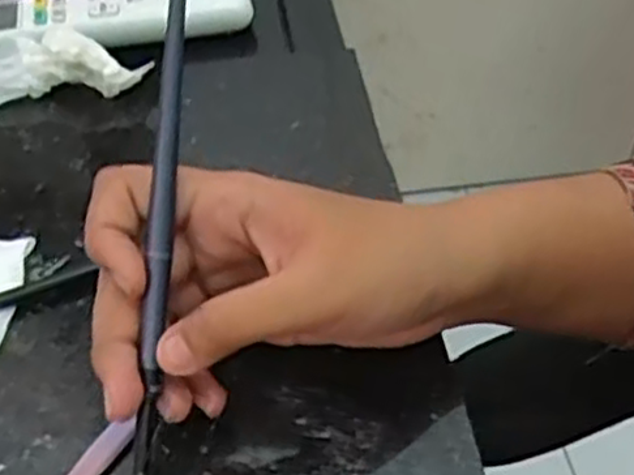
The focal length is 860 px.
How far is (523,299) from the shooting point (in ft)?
1.057

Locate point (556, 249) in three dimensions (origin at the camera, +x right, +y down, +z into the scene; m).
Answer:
(0.091, 0.005, 0.318)

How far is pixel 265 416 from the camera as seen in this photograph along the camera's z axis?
305 millimetres

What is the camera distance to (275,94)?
1.511ft

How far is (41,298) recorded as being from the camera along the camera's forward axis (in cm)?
35.4

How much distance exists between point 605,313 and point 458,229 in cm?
7.9

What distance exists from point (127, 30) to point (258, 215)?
0.888 feet

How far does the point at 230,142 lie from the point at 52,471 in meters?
0.186

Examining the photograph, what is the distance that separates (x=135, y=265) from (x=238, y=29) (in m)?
0.285

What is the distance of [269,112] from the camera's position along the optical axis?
44.7cm

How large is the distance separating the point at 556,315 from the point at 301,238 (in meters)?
0.117

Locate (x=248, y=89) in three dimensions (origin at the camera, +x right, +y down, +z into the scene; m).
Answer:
(-0.035, -0.079, 0.469)

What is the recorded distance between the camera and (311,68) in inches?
18.83

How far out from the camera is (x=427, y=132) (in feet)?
4.907

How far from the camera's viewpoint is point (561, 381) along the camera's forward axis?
0.423 meters

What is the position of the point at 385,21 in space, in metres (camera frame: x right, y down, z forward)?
(0.113, -0.348, 1.393)

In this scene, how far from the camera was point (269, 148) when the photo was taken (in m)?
0.423
